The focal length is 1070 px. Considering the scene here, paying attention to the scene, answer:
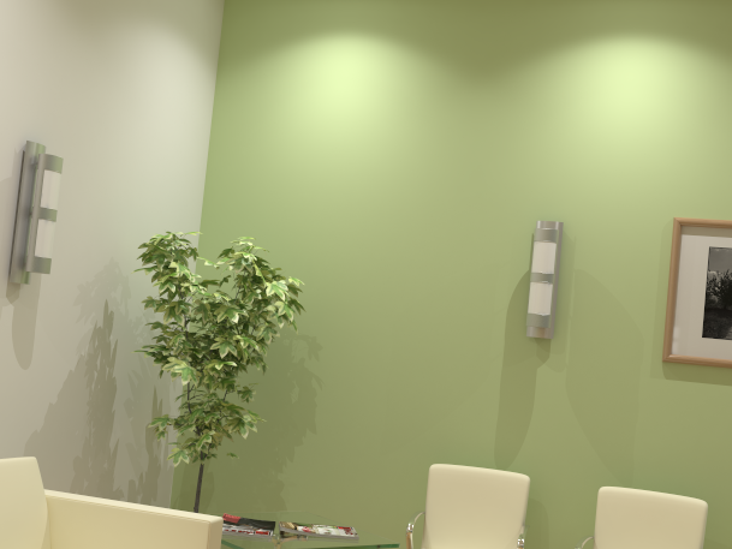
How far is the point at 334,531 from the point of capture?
4510 mm

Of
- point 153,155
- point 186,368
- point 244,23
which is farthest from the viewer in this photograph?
point 244,23

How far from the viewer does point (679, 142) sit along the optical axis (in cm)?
514

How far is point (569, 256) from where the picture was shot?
5.26m

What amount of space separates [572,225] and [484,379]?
2.90ft

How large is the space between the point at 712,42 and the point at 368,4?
1787mm

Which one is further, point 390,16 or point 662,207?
point 390,16

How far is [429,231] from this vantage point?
18.0 ft

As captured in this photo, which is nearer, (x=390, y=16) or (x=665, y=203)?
(x=665, y=203)

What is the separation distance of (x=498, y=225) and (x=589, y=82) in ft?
2.77

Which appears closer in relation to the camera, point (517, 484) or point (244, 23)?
point (517, 484)

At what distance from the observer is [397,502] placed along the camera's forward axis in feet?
17.8

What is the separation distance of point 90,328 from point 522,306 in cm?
209

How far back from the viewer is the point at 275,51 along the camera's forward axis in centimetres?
585

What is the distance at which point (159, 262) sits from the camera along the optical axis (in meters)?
4.93

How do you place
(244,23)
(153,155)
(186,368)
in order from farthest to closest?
(244,23) → (153,155) → (186,368)

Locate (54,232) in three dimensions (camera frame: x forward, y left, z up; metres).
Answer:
(4.62, 1.34, 0.18)

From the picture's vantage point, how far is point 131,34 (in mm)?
5088

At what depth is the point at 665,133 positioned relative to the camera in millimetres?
5169

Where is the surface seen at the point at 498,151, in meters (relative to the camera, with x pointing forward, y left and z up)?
(5.42, -0.67, 0.62)

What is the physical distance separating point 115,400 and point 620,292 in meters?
2.51

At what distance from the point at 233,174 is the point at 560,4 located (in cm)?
196

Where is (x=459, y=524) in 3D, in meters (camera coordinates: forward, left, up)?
(5.09, -0.45, -1.20)
